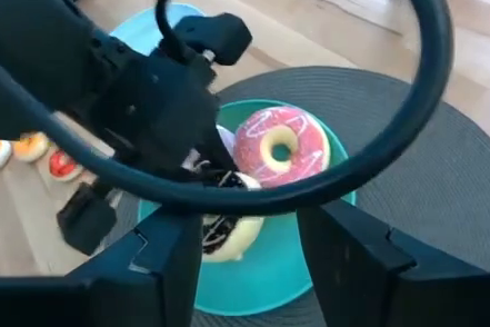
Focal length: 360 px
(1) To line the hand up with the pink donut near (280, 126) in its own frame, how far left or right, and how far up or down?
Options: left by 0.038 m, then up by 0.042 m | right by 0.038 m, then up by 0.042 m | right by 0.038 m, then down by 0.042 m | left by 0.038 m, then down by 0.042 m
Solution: right by 0.038 m, then down by 0.042 m
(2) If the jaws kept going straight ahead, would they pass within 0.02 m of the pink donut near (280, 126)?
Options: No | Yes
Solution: No
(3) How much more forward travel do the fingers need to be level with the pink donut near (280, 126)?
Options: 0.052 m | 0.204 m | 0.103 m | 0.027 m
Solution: 0.204 m
